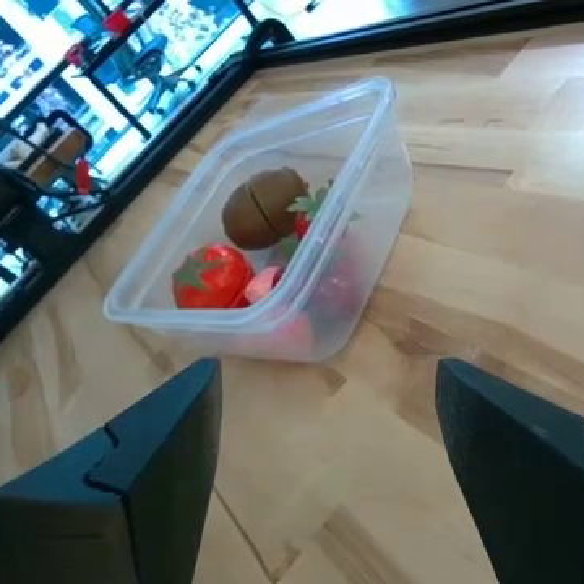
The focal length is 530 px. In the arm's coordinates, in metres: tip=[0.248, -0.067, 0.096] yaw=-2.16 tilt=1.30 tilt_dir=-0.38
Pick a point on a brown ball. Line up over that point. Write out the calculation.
Brown ball: at (265, 206)
Going straight down, the gripper lands at: (528, 558)
Gap right in the picture ≈ -0.079 m
Gap up in the picture ≈ 0.224 m
Picture right, in the arm's axes = (cos(yaw), sin(yaw)) = (cos(-2.16), sin(-2.16)) = (-0.556, -0.831)
Picture up, in the arm's axes = (-sin(yaw), cos(yaw)) = (0.831, -0.556)
Move = gap right × picture right + gap up × picture up = -0.079 × (-0.556, -0.831) + 0.224 × (0.831, -0.556) = (0.230, -0.059) m
Goal = tip + move = (0.248, -0.067) + (0.230, -0.059) = (0.478, -0.126) m
Length of the move = √(0.230² + (-0.059)²) = 0.237 m
Already lined up (within 0.02 m)? 0.237 ≥ 0.02, so no
